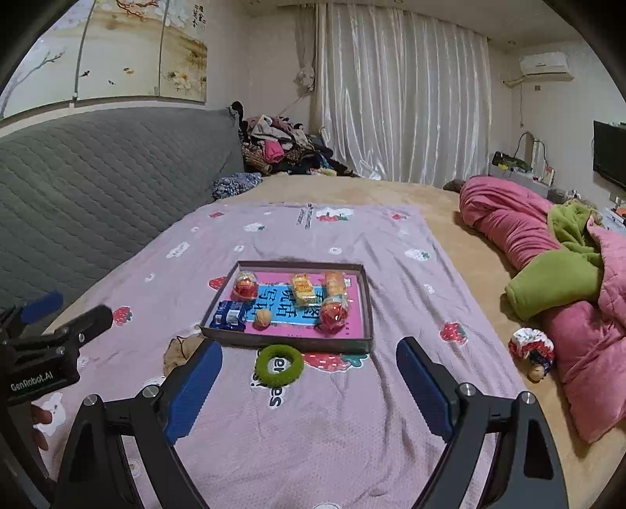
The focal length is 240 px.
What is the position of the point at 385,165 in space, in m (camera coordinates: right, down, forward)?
(0.819, -1.179, 2.352)

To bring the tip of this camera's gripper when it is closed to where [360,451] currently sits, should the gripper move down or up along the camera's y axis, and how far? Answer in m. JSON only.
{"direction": "down", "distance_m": 0.178}

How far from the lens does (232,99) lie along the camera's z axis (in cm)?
176.5

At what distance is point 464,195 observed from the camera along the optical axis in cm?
80.4

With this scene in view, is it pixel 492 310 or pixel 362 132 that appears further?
pixel 362 132

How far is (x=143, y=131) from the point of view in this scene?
696mm

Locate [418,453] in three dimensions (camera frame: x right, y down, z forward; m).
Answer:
(0.133, 0.222, 0.212)

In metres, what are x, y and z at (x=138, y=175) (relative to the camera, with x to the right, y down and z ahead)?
(-0.681, -0.390, 0.712)

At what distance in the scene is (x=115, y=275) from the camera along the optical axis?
0.55 m

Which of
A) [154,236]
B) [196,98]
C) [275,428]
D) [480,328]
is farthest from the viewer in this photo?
[196,98]

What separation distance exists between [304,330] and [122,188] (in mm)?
821

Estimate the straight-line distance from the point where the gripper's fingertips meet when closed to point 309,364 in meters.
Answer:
0.26

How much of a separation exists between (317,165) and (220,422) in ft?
6.59

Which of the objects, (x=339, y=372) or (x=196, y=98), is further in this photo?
(x=196, y=98)

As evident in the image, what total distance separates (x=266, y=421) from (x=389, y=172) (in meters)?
2.65

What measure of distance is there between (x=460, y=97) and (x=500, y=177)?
1.06 meters

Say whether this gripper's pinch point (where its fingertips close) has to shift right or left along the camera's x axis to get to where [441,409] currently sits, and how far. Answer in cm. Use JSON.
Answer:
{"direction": "right", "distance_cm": 4.4}

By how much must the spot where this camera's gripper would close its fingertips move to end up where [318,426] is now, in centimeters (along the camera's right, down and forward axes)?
(0.9, 15.7, 13.2)

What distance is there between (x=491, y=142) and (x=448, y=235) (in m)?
2.67

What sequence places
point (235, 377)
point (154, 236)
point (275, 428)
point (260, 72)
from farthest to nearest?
point (260, 72)
point (154, 236)
point (235, 377)
point (275, 428)

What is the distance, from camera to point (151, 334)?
15.28 inches

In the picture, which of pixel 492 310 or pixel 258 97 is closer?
pixel 492 310

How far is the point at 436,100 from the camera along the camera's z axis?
1909mm

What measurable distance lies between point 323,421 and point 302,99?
2.85 meters

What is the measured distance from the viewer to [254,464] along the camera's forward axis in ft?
0.70

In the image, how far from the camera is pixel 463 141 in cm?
212.2

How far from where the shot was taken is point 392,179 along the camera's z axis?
2.42 metres
